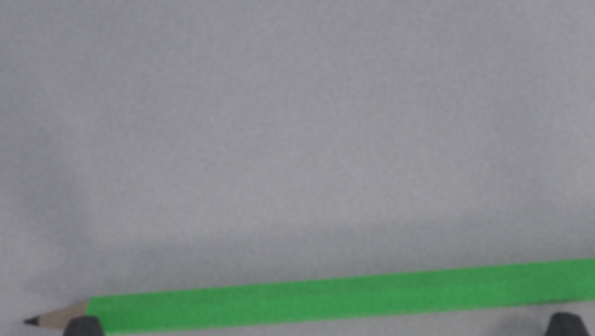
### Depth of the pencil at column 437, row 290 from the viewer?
~11.8 cm

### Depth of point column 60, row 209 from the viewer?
~13.1 cm

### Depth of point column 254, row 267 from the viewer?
~12.8 cm

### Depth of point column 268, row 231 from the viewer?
~12.7 cm

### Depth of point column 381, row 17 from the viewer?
~12.0 cm

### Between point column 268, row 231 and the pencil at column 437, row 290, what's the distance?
~2.9 cm

